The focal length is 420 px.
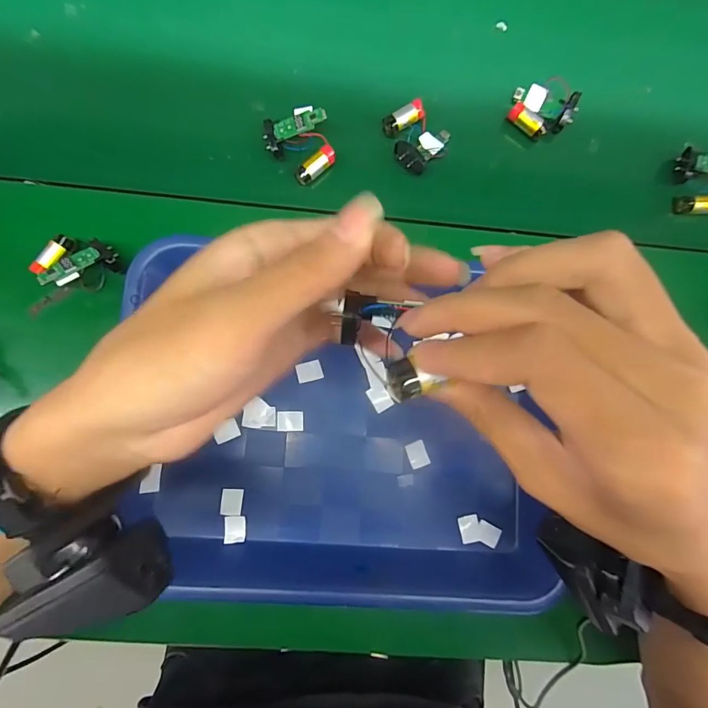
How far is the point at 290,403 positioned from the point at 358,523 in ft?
0.347

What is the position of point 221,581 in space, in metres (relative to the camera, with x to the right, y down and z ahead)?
(-0.096, 0.166, 0.305)

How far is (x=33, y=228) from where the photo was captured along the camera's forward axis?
0.362 meters

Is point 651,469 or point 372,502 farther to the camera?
point 372,502

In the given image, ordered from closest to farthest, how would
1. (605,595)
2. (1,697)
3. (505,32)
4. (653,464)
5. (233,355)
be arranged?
(653,464) < (233,355) < (605,595) < (505,32) < (1,697)

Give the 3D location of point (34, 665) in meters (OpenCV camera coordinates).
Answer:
(-0.373, 0.365, 0.491)

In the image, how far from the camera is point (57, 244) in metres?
0.321

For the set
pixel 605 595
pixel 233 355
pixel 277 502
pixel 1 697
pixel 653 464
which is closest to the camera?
pixel 653 464

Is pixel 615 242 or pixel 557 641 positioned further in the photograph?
pixel 557 641

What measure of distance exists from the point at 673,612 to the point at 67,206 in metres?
0.503

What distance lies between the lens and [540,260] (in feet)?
0.450

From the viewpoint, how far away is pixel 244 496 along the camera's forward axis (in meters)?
0.320

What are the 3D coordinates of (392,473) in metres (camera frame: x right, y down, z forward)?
(0.030, 0.094, 0.332)

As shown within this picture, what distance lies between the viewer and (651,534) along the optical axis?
0.448ft

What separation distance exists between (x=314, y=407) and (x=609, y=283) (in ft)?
0.790

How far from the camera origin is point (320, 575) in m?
0.309

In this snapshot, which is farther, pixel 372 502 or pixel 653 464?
pixel 372 502

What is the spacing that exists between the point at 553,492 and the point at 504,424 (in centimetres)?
2.9

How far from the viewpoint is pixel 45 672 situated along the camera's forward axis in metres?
0.495

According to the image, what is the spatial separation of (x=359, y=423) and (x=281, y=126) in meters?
0.251

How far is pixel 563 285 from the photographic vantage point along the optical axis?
0.134 meters

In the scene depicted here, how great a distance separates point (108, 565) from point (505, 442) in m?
0.153

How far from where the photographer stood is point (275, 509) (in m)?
0.321
